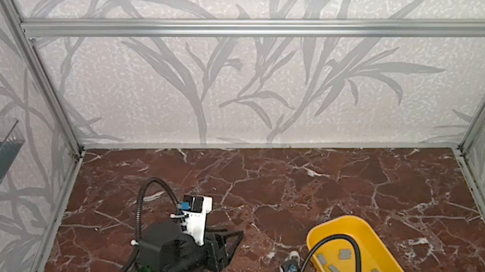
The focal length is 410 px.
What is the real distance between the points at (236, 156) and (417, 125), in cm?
55.6
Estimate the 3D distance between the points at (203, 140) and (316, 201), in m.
0.406
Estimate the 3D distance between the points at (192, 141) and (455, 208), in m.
0.778
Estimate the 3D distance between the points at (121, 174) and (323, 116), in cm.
61.2
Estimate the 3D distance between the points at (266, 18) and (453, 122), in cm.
65.3
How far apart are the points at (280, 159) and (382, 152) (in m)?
0.309
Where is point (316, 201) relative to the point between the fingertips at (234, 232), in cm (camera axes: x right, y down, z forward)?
21.0, -5.3, 26.6
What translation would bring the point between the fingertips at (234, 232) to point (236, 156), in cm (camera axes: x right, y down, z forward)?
-1.2, -18.2, 37.1
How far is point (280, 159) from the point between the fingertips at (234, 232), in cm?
41.4
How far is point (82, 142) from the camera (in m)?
1.257
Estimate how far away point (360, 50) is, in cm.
104.0
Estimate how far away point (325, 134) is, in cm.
125.5
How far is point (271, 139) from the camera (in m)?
1.273
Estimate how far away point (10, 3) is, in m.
0.901
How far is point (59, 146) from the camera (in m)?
1.198
